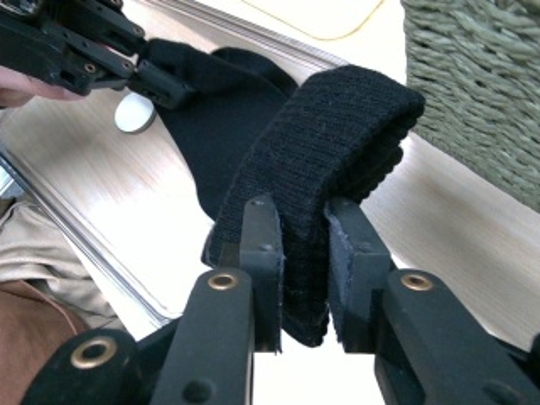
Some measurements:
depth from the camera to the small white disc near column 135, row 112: 11.0 in
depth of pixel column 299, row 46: 10.0 in
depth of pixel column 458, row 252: 7.3 in
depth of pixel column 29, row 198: 12.4 in
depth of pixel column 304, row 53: 9.9 in
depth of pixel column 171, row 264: 9.2 in
